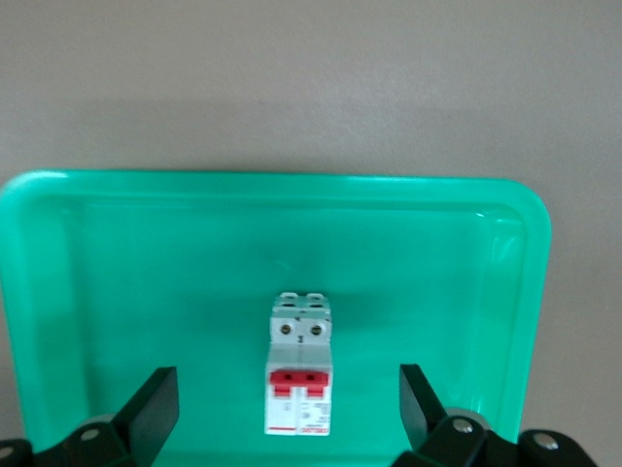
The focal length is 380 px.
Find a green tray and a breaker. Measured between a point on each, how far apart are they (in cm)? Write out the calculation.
Green tray: pixel (69, 253), depth ~ 25.0 cm
Breaker: pixel (302, 378), depth ~ 20.2 cm
Offset across the image ~ 17.1 cm
Depth offset = 25.0 - 20.2 = 4.8 cm
Straight-line distance = sqrt(offset across the image**2 + depth offset**2) = sqrt(17.1**2 + 4.8**2) = 17.8 cm
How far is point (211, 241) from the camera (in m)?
0.25
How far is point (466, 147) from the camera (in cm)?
24.0
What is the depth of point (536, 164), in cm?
24.3
